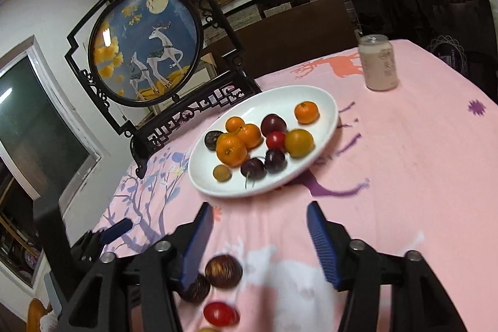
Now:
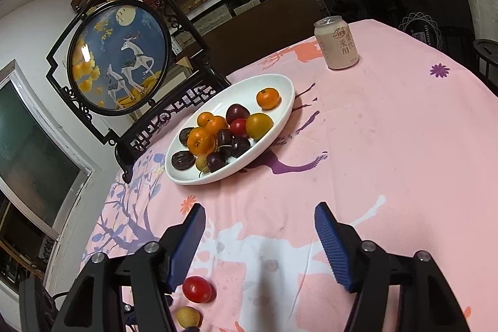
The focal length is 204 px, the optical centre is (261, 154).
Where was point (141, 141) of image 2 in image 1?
[159, 136]
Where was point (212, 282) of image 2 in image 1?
[238, 306]
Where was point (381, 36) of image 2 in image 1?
[418, 60]
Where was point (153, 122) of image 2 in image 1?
[175, 119]
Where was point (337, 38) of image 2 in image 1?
[381, 59]
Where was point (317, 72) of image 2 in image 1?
[355, 90]
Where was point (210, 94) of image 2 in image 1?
[238, 96]
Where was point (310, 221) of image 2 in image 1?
hidden
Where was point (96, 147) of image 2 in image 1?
[110, 136]
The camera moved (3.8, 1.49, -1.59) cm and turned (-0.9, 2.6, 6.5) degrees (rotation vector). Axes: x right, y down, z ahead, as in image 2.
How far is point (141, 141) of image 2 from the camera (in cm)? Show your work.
In image 1: (159, 136)
Lens distortion: too large to triangulate
Estimated depth ≈ 51.9 cm
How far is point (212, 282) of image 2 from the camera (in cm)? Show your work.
In image 1: (238, 306)
Lens distortion: too large to triangulate
Estimated depth ≈ 17.9 cm
